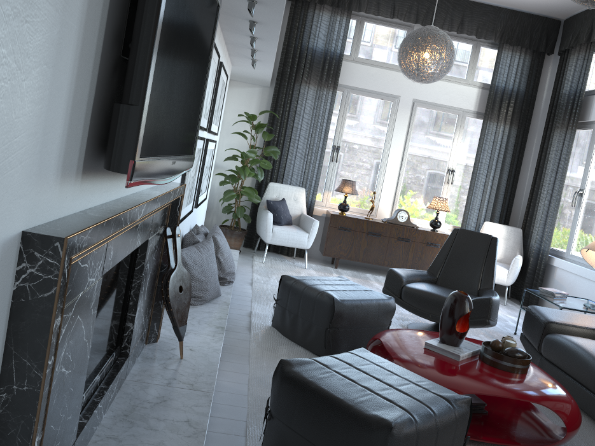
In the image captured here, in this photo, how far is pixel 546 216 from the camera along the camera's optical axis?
242 inches

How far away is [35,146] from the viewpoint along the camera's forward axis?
3.24ft

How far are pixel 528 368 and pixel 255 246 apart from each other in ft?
13.4

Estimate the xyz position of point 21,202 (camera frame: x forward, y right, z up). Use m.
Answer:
(0.98, -0.48, 0.04)

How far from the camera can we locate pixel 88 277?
139 centimetres

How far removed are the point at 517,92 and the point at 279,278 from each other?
3683mm

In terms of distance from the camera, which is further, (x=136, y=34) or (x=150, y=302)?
(x=150, y=302)

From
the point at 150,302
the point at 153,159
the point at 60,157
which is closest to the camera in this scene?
the point at 60,157

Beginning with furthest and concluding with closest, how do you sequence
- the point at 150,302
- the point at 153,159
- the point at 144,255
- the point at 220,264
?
the point at 220,264 > the point at 150,302 > the point at 144,255 > the point at 153,159

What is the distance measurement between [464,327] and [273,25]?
6.67 feet

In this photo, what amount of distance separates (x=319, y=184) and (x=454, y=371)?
13.9 ft

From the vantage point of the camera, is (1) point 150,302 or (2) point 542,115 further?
(2) point 542,115

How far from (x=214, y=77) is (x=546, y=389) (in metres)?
2.64

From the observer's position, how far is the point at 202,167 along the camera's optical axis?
413 cm

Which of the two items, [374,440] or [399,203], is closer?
[374,440]

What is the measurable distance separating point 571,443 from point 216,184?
4.69 meters

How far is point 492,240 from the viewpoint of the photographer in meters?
4.54

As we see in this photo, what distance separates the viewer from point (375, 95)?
6586mm

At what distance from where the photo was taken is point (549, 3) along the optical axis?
606 cm

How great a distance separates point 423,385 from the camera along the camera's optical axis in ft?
7.17

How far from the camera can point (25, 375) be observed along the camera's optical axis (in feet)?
3.40

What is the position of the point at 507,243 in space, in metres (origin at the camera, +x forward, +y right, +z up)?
(6.53, 2.43, -0.24)

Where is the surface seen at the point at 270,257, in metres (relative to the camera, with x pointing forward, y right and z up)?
(6.29, -0.30, -0.38)
